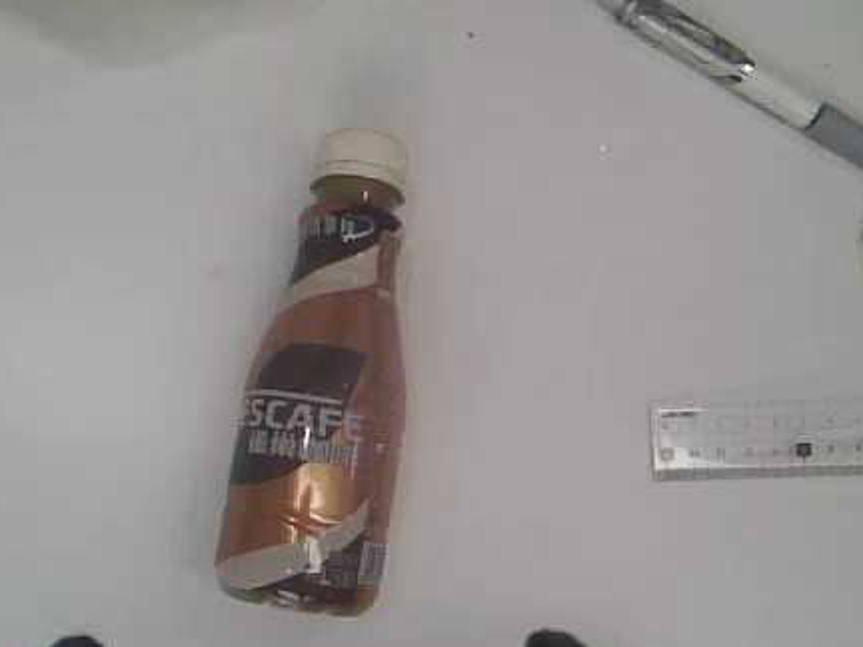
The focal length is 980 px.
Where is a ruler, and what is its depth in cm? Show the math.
Pixel: (824, 438)
Edge pixels: (790, 403), (792, 477)
Span in pixels = √((792 − 790)² + (477 − 403)²) = 74 px
Real span ≈ 2.8 cm
Depth = focal length × real span / span in pixels = 980 × 2.8 / 74 = 37.1 cm
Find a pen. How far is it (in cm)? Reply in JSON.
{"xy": [686, 48], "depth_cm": 37.4}
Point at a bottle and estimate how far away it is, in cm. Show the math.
Pixel: (322, 408)
Edge pixels: (292, 608), (371, 132)
Span in pixels = √((371 − 292)² + (608 − 132)²) = 483 px
Real span ≈ 16.2 cm
Depth = focal length × real span / span in pixels = 980 × 16.2 / 483 = 32.9 cm
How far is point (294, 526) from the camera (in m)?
0.311
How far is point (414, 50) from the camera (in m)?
0.377
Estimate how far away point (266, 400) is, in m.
0.321
